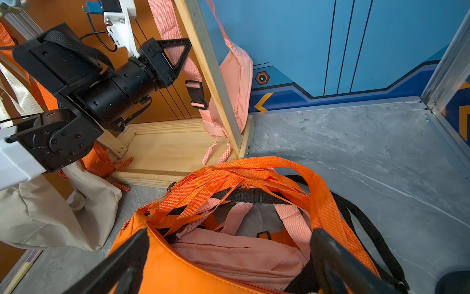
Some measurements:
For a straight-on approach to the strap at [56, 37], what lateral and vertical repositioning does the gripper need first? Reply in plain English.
Adjust 20.4 cm to the left and 10.6 cm up.
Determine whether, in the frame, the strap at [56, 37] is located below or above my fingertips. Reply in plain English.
In the frame, the strap at [56, 37] is above the fingertips.
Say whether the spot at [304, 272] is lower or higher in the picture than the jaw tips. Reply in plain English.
In the picture, the spot at [304, 272] appears lower than the jaw tips.
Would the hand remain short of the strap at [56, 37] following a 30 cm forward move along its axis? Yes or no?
no
